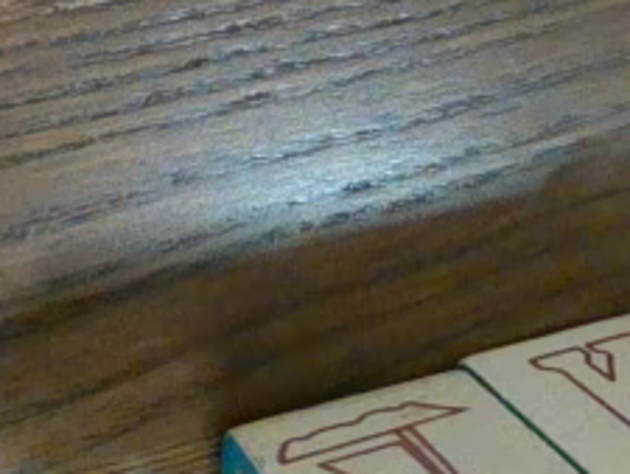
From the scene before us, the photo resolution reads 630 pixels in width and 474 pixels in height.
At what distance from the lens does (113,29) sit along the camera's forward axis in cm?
7.6

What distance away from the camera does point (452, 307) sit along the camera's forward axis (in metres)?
0.109

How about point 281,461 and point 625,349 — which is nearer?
point 281,461

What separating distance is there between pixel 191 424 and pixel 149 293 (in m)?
0.018

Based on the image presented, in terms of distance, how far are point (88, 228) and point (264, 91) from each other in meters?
0.021

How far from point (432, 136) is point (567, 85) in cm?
1.7

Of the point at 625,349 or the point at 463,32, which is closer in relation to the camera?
the point at 463,32

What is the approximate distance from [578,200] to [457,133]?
22mm

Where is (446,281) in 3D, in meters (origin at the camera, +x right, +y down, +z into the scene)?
(0.015, 0.005, 0.106)

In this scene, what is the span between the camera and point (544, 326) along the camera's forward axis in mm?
118

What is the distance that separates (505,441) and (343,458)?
0.058ft

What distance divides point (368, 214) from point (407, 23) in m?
0.020

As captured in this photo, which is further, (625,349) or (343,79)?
(625,349)

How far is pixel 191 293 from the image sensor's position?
91 millimetres

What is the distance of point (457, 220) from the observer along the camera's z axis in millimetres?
103

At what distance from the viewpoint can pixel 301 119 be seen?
88 mm

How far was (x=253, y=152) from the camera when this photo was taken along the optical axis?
8.8 cm

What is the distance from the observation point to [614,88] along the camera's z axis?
0.348 ft

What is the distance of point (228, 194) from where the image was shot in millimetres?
88

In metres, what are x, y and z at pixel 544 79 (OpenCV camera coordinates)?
(0.024, -0.017, 0.101)

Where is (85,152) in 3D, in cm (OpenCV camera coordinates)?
(-2.0, -0.7, 8.0)
